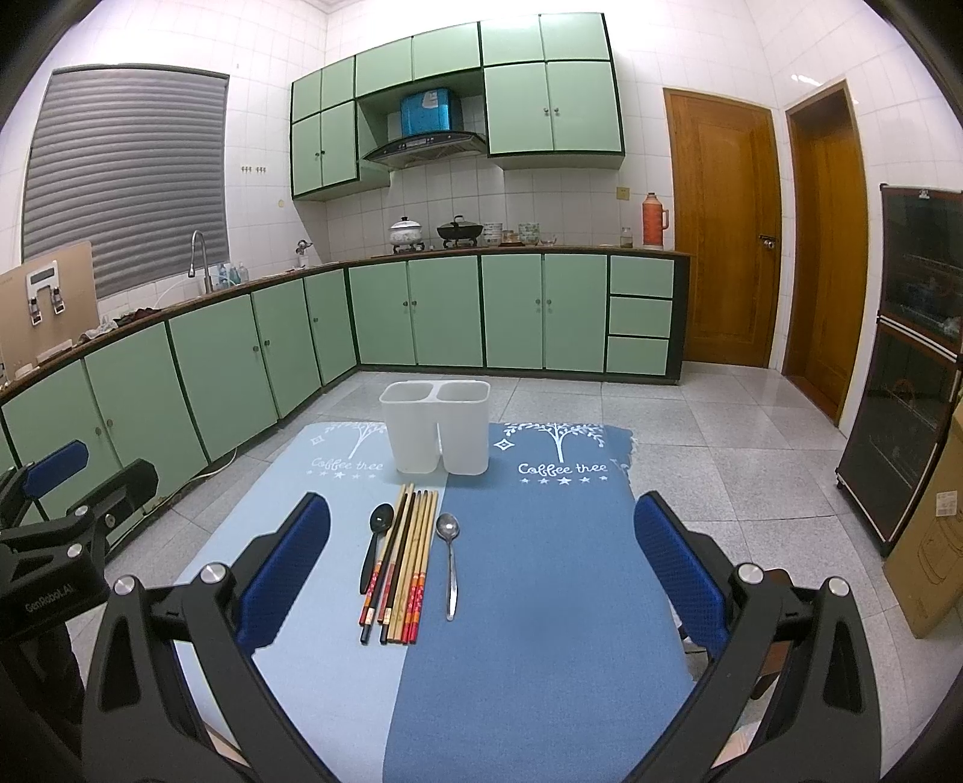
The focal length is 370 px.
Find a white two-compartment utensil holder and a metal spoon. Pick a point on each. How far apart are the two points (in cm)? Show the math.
White two-compartment utensil holder: at (419, 411), depth ≈ 49.3 cm
Metal spoon: at (446, 526), depth ≈ 42.5 cm
Gap in the image plane ≈ 14.2 cm
Depth gap = 49.3 − 42.5 = 6.8 cm
Total distance = √(gap in the image plane² + depth gap²) = √(14.2² + 6.8²) = 15.7 cm
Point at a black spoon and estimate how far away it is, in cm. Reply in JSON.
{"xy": [383, 515], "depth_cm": 43.8}
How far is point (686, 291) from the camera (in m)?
1.767
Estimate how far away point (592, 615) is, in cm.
30.1
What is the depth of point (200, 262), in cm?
159.7
